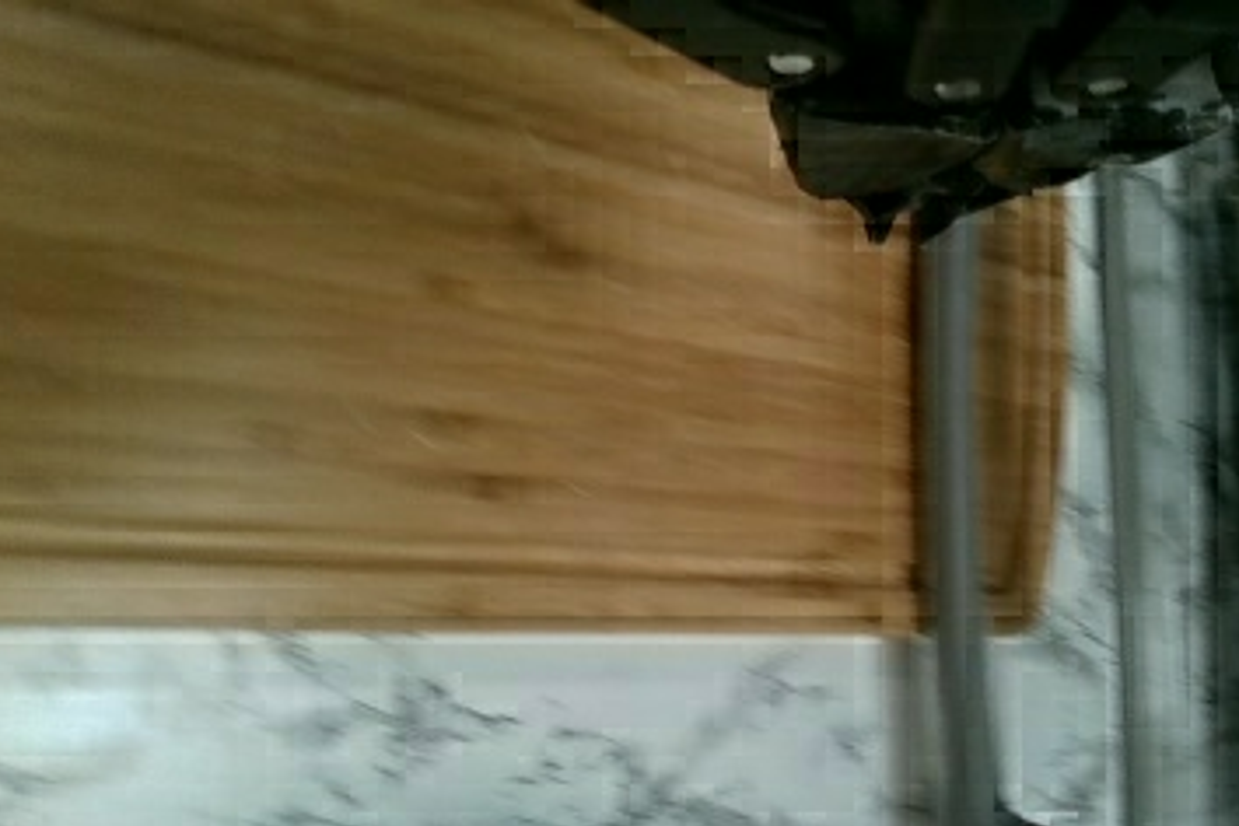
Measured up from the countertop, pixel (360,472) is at 16 millimetres.
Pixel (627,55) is 16 millimetres above the countertop.
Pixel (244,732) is 0 millimetres above the countertop.
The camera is 279 millimetres above the countertop.
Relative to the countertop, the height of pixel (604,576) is 17 millimetres.
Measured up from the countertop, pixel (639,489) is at 17 millimetres.
